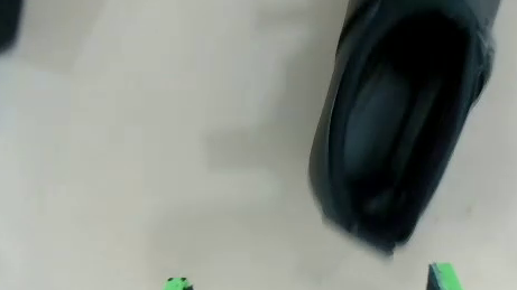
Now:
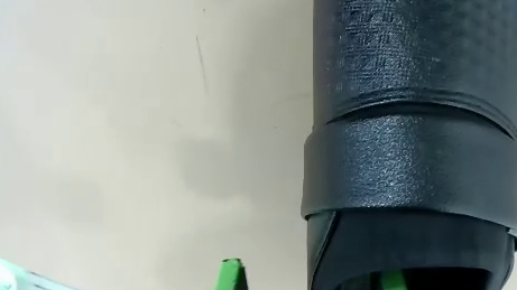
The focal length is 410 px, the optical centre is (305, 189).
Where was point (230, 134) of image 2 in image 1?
[55, 235]
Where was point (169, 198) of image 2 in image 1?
[31, 264]
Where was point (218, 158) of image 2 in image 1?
[51, 246]
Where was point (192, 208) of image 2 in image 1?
[42, 271]
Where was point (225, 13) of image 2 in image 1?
[48, 175]
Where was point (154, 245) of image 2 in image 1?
[26, 289]
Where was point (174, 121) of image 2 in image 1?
[31, 223]
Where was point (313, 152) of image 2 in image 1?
moved
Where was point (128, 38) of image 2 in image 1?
[9, 178]
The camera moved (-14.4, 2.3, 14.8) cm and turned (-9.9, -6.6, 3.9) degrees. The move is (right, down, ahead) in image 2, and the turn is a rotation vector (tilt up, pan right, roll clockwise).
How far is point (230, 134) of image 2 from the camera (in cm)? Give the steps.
Same point in image 1: (55, 235)
Lens distortion: too large to triangulate
Depth ≈ 18.9 cm
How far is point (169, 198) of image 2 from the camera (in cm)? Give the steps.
Same point in image 1: (31, 264)
Lens distortion: too large to triangulate
Depth ≈ 21.3 cm
